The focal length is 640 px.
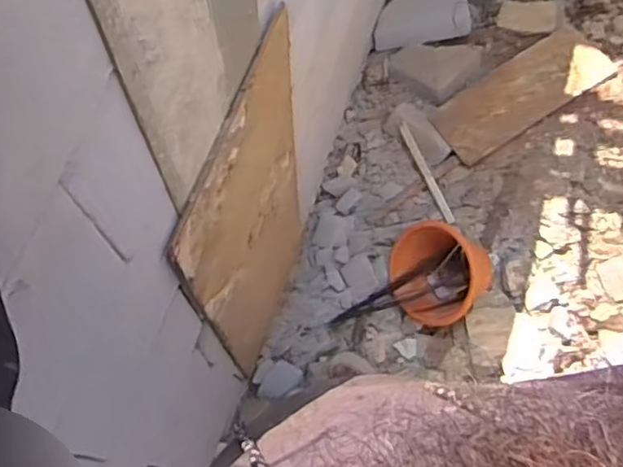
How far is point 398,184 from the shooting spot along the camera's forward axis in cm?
184.3

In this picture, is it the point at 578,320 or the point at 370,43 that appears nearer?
the point at 578,320

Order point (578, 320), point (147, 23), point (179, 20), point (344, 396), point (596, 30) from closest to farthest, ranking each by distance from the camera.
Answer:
1. point (344, 396)
2. point (147, 23)
3. point (179, 20)
4. point (578, 320)
5. point (596, 30)

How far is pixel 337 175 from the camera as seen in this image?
189.0 centimetres

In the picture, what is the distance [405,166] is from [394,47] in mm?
436

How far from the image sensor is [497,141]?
180.3 cm

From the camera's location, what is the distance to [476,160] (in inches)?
71.20

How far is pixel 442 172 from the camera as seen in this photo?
71.77 inches

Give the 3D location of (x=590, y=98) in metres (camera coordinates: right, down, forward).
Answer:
(0.782, -0.381, 1.809)

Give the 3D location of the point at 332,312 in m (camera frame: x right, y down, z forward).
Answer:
(0.056, 0.211, 1.696)

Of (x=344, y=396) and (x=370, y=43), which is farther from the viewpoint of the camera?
(x=370, y=43)

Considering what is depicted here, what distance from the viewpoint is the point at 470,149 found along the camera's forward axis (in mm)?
1821

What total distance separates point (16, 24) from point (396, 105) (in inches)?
64.26

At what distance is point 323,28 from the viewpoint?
4.114 ft

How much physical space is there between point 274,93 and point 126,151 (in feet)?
1.43

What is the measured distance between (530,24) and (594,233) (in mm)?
703

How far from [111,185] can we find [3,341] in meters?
0.34

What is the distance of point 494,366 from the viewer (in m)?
1.55

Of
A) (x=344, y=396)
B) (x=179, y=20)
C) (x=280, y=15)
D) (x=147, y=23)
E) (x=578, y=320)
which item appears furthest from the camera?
(x=578, y=320)

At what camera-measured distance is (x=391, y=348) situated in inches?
64.48

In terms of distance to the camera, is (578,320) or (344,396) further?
(578,320)

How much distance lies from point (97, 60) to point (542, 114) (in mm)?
1562

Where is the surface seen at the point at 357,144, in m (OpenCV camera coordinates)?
(0.136, -0.267, 1.912)
